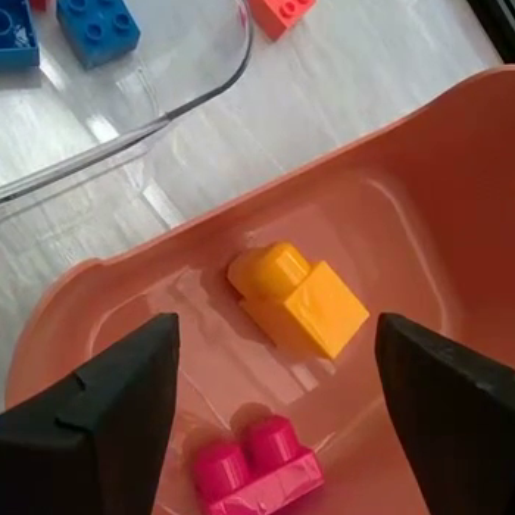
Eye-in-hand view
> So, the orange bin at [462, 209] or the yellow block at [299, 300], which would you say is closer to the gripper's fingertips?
yellow block
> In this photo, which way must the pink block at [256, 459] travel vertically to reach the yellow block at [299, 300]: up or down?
up
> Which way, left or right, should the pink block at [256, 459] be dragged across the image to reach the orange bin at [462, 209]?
right
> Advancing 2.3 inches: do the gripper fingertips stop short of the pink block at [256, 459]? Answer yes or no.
yes
